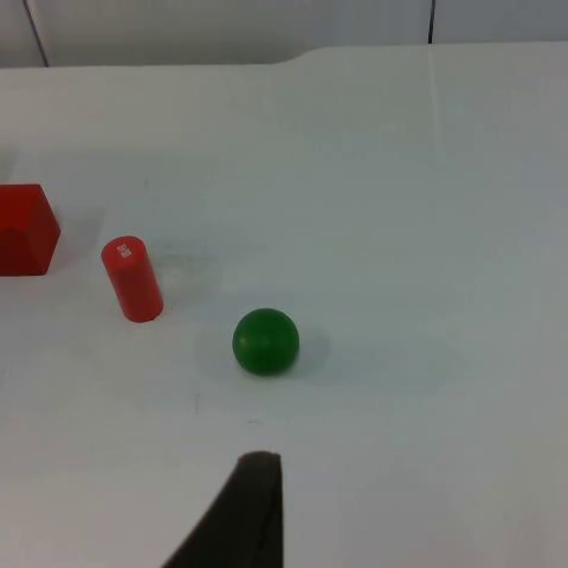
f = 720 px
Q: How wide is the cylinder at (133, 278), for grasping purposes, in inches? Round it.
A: 1 in
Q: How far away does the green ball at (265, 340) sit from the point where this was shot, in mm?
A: 456 mm
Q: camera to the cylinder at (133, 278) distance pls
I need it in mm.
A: 476 mm
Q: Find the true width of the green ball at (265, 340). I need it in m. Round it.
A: 0.04 m
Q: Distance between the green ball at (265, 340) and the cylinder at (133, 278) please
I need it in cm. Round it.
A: 10 cm
